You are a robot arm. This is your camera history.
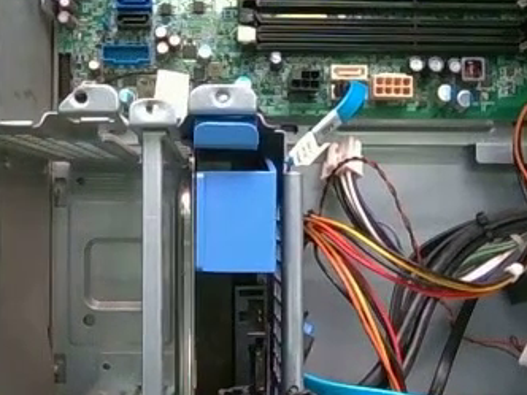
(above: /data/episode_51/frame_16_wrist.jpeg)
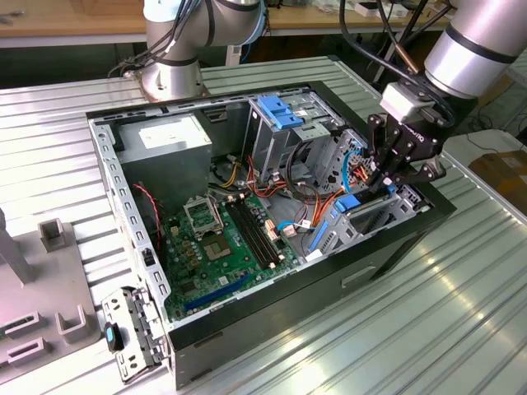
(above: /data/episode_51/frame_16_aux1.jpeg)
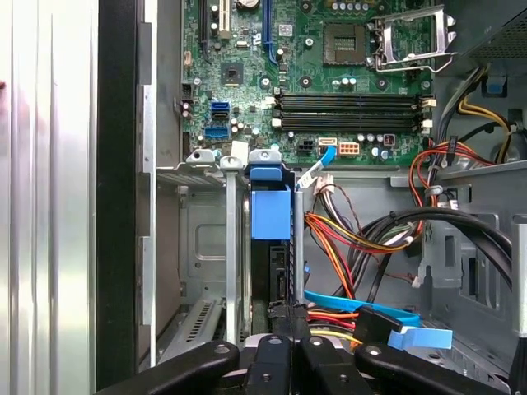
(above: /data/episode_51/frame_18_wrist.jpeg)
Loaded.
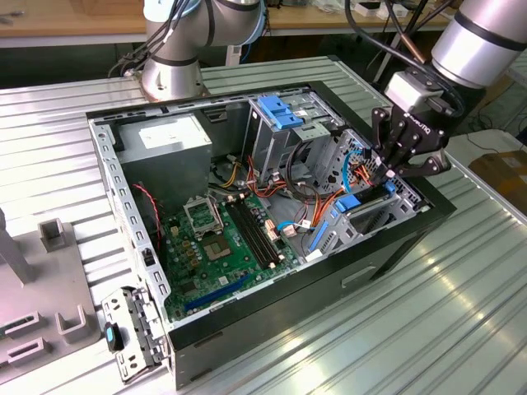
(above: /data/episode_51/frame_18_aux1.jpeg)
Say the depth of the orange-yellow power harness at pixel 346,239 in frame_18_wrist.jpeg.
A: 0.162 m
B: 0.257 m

B

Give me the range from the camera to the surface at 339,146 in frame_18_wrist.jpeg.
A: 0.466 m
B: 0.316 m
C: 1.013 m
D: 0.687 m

B

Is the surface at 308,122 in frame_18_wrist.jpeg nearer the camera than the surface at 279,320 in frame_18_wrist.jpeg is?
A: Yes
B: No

B

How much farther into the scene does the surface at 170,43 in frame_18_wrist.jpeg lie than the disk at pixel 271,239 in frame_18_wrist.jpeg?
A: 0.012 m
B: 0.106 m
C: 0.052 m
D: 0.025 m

B

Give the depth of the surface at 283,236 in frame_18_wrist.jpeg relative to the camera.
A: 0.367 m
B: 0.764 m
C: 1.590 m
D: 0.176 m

D

